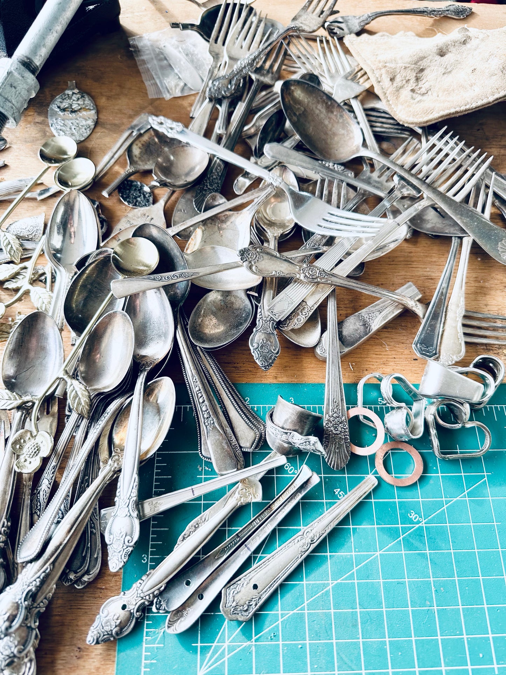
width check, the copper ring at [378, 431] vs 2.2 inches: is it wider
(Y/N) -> N
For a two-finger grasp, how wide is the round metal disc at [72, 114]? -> about 1.3 inches
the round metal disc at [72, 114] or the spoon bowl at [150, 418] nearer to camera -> the spoon bowl
